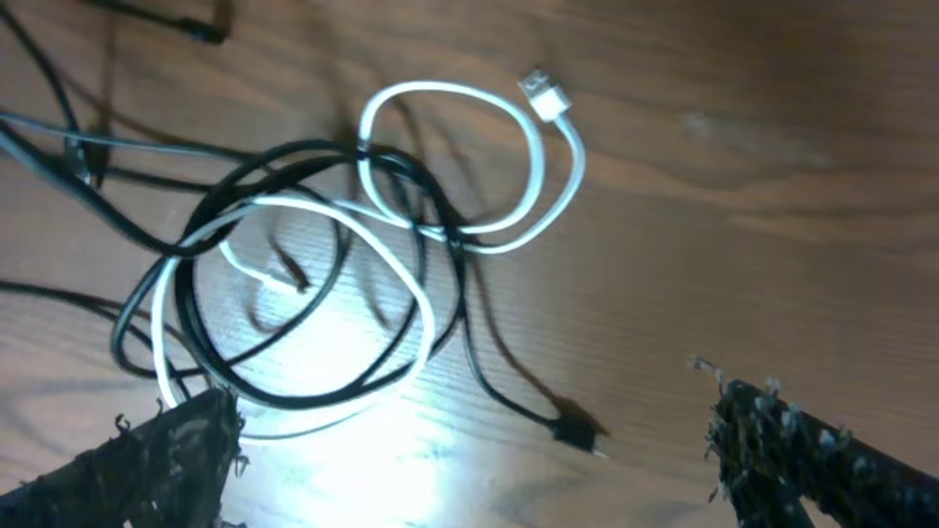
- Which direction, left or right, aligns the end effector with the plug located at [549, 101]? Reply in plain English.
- Aligning the TCP with the plug located at [549, 101] requires a shift to the right.
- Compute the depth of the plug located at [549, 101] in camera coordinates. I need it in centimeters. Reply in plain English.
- Relative to the camera, the plug located at [549, 101] sits at a depth of 25.2 centimeters.
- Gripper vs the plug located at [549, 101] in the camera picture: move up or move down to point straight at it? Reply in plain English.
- To point right at the plug located at [549, 101], the image-frame shift for the gripper is up.
